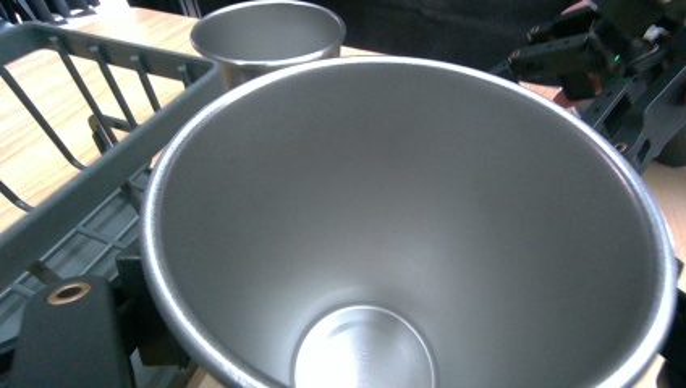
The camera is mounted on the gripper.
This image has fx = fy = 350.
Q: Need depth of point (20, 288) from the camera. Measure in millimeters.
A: 138
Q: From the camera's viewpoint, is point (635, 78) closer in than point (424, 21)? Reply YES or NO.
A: YES
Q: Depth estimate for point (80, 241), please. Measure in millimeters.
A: 148
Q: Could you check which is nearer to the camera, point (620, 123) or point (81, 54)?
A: point (81, 54)
